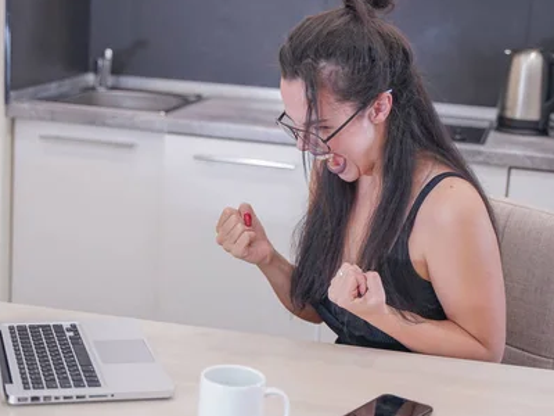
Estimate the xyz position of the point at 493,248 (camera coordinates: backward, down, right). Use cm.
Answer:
(-175, 6, 34)

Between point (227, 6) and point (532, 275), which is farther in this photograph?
point (227, 6)

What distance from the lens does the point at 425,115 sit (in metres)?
1.87

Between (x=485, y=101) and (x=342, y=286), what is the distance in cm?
200

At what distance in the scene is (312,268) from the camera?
1.99m

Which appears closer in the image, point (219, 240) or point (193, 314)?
point (219, 240)

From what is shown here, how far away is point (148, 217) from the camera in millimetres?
3176

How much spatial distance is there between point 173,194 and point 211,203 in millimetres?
109

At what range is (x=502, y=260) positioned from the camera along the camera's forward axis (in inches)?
77.8

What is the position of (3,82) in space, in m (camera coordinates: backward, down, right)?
(-3.16, -0.35, -0.77)

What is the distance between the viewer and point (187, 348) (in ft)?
5.53

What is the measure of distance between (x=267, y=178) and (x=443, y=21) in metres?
0.81

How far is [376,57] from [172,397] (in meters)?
0.64

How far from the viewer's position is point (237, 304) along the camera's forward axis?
3.17 meters

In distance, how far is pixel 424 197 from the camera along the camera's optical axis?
1.82 m

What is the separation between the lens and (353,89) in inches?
69.9

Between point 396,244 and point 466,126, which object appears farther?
point 466,126

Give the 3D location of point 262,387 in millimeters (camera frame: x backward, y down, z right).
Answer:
(-1332, 212, -17)

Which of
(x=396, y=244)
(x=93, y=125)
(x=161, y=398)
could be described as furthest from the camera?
(x=93, y=125)

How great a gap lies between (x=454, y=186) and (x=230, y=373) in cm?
60

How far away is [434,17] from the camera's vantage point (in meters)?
3.46

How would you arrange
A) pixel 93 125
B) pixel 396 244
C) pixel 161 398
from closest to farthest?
pixel 161 398 → pixel 396 244 → pixel 93 125

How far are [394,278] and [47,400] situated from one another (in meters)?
0.63
